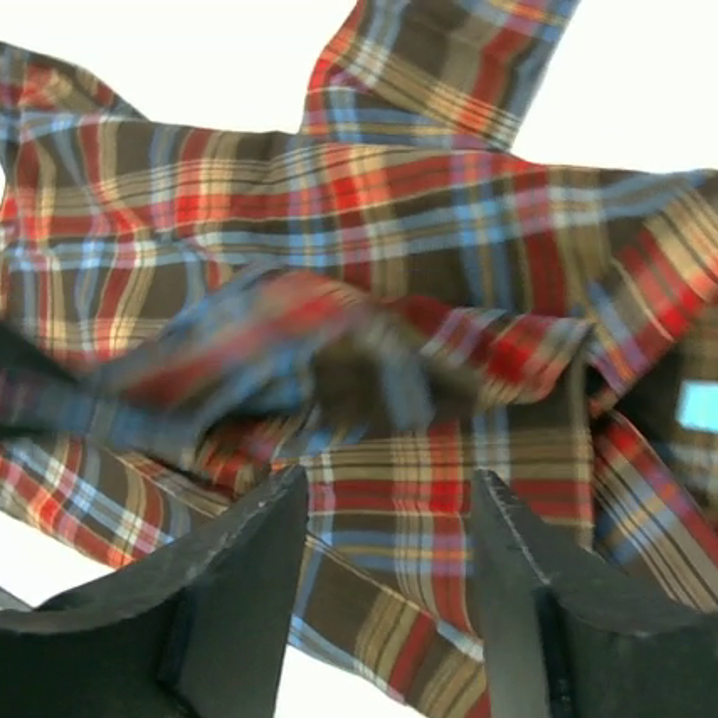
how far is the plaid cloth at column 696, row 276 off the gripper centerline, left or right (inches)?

4.6 in to the right.

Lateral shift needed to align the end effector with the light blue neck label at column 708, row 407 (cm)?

13.4 cm to the right.

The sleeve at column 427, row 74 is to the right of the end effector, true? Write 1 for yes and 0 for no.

1

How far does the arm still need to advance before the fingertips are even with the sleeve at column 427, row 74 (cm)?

29.3 cm.

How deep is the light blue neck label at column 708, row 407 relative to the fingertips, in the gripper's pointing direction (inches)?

3.9 in.

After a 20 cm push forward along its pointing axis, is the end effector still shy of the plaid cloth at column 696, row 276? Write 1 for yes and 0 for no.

0

